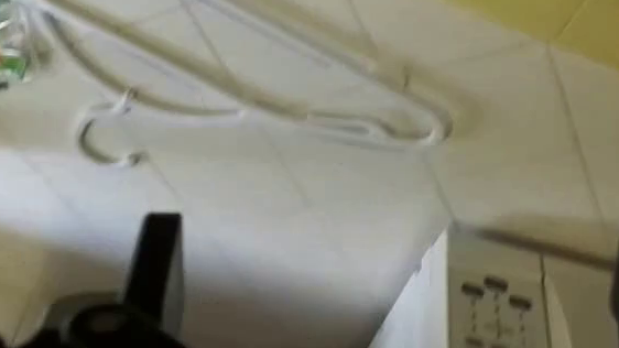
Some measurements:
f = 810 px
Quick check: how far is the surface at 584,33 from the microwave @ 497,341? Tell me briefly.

The distance is about 22.2 cm.

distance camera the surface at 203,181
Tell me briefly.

Depth: 68.3 cm.

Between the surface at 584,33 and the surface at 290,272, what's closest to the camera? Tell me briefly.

The surface at 584,33 sits closer.

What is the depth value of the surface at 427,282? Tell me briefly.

About 66.8 cm from the camera.

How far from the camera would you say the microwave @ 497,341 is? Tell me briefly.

I'd say 59.3 cm.

